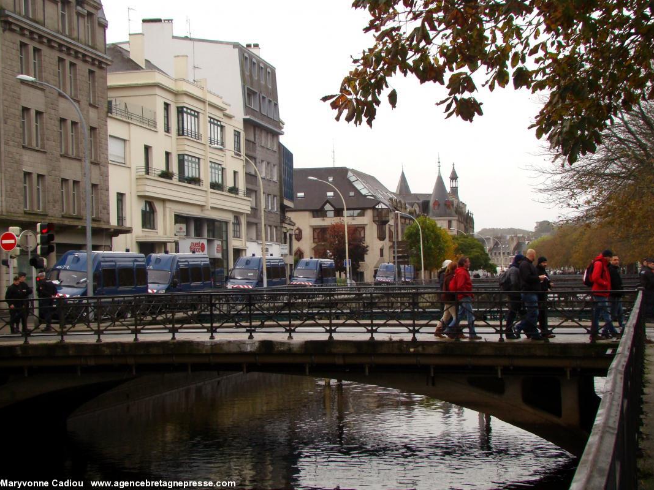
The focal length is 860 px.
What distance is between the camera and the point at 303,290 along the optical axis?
26984 millimetres

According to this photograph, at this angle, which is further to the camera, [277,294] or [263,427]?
[263,427]

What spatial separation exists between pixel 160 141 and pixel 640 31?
147 ft

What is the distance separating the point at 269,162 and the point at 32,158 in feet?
122

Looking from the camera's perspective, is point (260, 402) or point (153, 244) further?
point (153, 244)

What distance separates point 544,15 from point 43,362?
41.7 ft

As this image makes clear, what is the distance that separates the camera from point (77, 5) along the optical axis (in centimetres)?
4350

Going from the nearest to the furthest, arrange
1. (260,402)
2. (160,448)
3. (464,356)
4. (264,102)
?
(464,356) < (160,448) < (260,402) < (264,102)

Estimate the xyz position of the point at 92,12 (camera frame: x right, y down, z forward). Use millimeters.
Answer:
(-12385, -12272, 45120)

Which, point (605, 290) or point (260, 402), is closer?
point (605, 290)

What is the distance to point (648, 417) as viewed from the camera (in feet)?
28.0

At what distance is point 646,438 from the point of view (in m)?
7.59

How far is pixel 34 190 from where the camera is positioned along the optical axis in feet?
129

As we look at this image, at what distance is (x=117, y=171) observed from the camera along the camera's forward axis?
156 ft

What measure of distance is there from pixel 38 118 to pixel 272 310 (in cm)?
2518

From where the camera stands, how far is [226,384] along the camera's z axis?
31561mm

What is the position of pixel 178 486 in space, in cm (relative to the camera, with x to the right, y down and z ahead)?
(-305, 495, 1750)

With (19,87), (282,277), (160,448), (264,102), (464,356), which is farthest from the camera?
(264,102)

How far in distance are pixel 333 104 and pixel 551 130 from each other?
13.5 ft

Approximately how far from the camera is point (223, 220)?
201 feet

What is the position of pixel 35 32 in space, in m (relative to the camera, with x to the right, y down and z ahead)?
(-13.43, -9.80, 39.46)

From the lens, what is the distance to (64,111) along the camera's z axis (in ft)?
138

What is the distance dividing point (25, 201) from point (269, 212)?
36.1 metres
